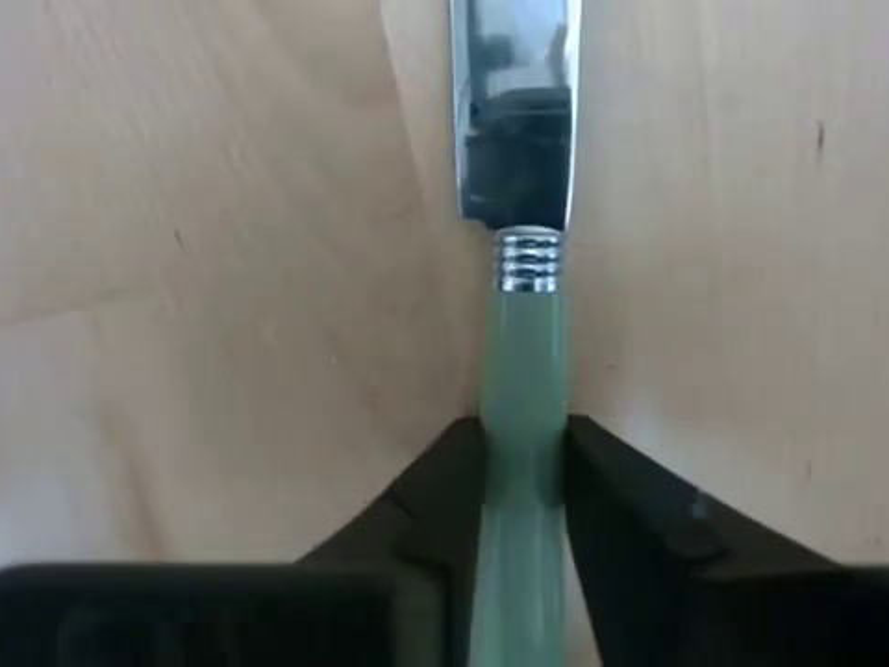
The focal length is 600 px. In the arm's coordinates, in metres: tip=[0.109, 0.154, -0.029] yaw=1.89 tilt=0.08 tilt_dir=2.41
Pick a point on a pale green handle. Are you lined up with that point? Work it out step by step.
Pale green handle: pixel (523, 401)
Where the gripper would land: (518, 438)
Error right in the image ≈ -0.003 m
Error up in the image ≈ 0.015 m
Image right, in the arm's axes = (cos(yaw), sin(yaw)) = (cos(1.89), sin(1.89)) = (-0.314, 0.949)
Image up, in the arm's axes = (-sin(yaw), cos(yaw)) = (-0.949, -0.314)
Move = error right * image right + error up * image up = -0.003 * (-0.314, 0.949) + 0.015 * (-0.949, -0.314) = (-0.013, -0.008) m
Target = tip + move = (0.109, 0.154) + (-0.013, -0.008) = (0.096, 0.146) m
Distance to move = sqrt((-0.013)^2 + (-0.008)^2) = 0.015 m
Lined up (within 0.02 m)? 0.015 < 0.02, so yes
